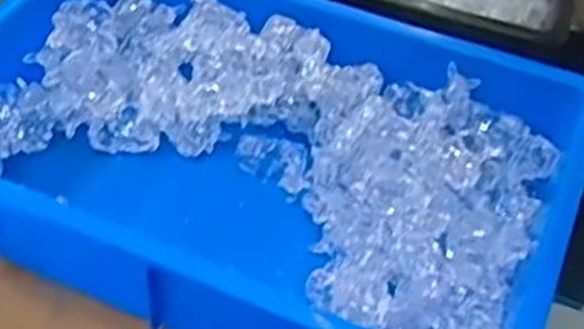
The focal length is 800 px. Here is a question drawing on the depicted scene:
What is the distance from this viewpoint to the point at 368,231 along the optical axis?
0.52 meters

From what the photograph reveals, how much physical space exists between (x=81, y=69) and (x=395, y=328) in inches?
11.56

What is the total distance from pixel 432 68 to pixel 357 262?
0.546 ft

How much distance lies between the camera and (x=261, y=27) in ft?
1.97

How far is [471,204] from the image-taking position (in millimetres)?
522

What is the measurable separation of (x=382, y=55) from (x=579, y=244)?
2.285 ft

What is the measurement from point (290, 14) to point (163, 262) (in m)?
0.25

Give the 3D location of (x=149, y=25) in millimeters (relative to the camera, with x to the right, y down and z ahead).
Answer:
(-112, -109, 635)

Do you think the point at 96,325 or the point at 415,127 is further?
the point at 415,127

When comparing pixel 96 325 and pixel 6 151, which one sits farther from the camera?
pixel 6 151

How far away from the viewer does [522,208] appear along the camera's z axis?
0.53 metres

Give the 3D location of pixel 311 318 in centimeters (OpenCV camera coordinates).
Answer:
(1.0, 7.9, 40.9)

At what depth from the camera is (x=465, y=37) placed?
1.919 feet

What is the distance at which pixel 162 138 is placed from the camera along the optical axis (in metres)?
0.60

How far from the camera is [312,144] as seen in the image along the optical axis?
1.913ft

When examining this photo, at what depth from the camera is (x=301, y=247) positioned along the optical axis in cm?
54.9

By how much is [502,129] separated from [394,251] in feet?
0.43

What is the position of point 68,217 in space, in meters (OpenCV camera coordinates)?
(-0.125, 0.030, 0.446)

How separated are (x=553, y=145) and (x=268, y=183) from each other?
0.20m

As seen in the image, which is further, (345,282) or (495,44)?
(495,44)

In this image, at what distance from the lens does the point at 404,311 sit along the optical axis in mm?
465
